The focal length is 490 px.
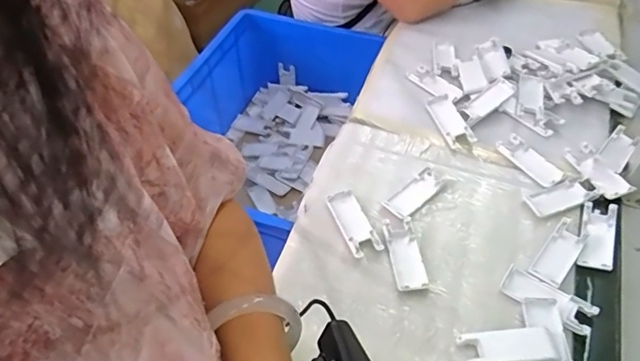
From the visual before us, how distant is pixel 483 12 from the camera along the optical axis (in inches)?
38.73

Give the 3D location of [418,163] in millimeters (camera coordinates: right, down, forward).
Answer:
(143, -24, 718)

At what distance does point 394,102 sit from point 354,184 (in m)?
0.188

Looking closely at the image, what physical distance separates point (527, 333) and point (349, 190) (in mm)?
282

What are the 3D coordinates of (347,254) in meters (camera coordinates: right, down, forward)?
(0.035, 0.096, 0.639)

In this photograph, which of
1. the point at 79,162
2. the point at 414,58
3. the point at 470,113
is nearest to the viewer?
the point at 79,162

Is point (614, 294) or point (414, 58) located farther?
point (414, 58)

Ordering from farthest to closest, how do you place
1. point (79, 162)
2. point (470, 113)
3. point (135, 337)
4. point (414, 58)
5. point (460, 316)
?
point (414, 58)
point (470, 113)
point (460, 316)
point (135, 337)
point (79, 162)

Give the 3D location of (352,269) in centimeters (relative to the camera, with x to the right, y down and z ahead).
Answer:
(4.1, 11.2, 62.7)

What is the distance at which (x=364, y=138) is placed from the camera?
2.555 feet

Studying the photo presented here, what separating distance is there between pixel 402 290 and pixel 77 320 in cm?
44.2

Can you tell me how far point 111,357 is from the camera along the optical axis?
8.95 inches

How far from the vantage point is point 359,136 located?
0.779 m

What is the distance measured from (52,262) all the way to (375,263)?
0.467 meters

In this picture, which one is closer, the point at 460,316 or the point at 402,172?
the point at 460,316

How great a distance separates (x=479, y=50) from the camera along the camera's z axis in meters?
0.873

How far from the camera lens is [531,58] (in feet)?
2.800

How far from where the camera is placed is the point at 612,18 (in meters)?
0.950

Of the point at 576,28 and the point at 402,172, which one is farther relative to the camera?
the point at 576,28

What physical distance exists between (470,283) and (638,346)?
0.621 ft

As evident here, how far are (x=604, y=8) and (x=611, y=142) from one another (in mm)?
383

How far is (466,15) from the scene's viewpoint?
97.1 cm

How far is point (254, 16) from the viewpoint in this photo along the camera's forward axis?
1096 mm
